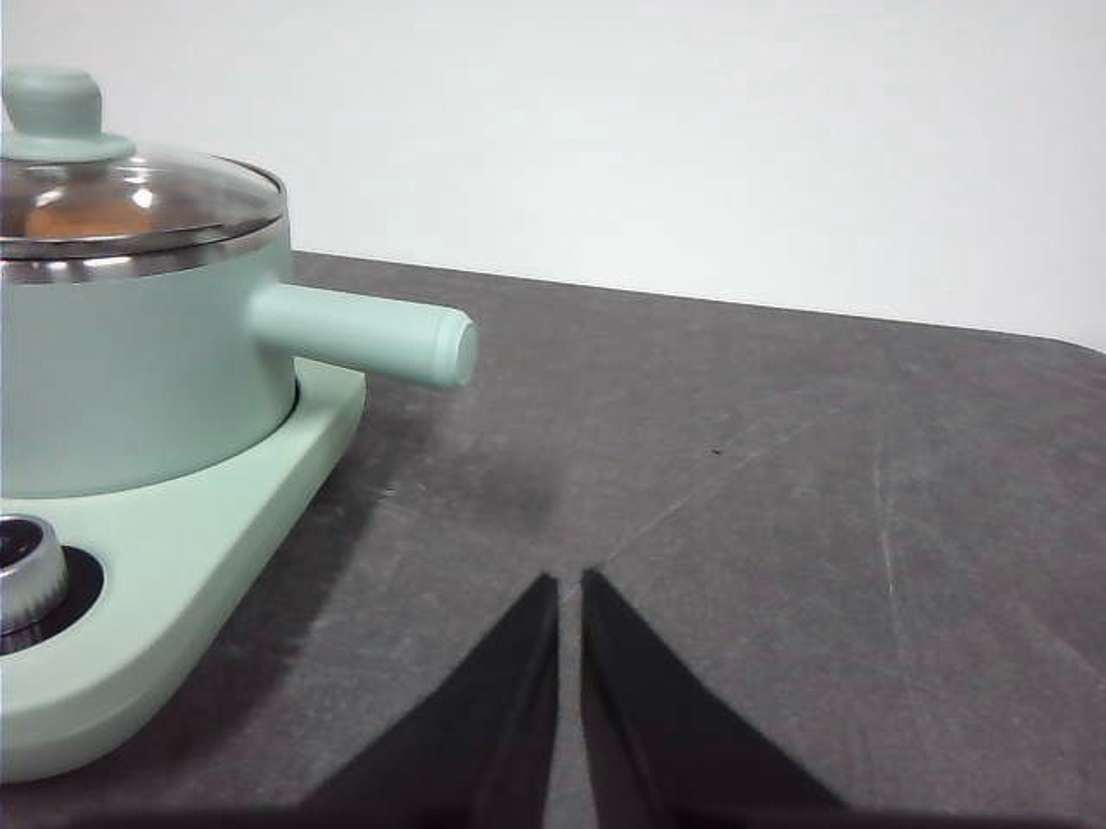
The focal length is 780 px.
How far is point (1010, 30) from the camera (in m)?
0.62
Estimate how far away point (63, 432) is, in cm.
26.9
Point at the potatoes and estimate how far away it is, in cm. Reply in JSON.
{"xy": [80, 221], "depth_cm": 25.6}
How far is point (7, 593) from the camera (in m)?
0.22
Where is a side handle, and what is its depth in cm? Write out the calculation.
Location: (374, 335)
Opposite edges: (252, 315), (477, 353)
Span in pixels = sqrt((477 - 252)^2 + (353 - 315)^2) = 228 px
Real span ≈ 8.6 cm
Depth = focal length * real span / span in pixels = 780 * 8.6 / 228 = 29.4 cm
